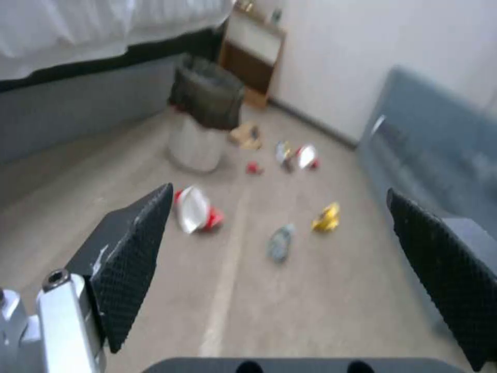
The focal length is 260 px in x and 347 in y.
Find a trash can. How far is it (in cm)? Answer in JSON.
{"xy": [206, 97], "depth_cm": 82.2}
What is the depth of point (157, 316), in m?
0.52
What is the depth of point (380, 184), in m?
1.50
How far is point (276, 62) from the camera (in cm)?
171.0
